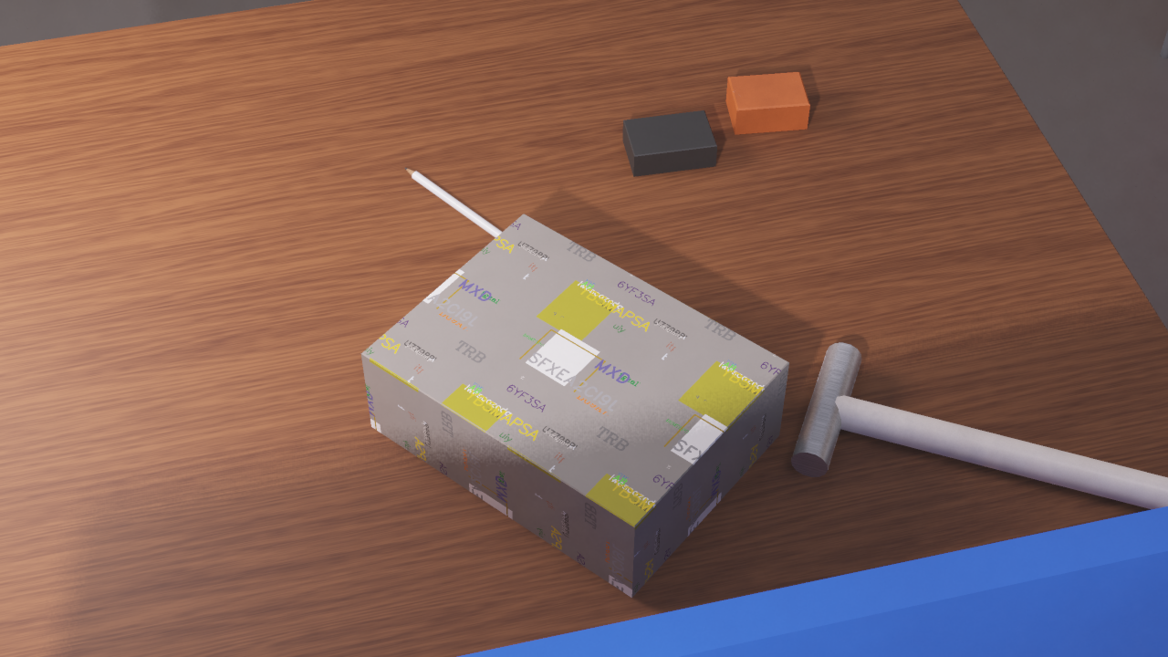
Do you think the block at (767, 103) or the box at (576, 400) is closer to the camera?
The box
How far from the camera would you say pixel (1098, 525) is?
Around 0.69 meters
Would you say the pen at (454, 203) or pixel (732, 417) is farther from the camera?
The pen at (454, 203)
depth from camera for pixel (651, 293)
Around 1.25 meters
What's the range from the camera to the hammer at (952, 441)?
Around 1.24 meters
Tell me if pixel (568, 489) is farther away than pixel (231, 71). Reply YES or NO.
NO
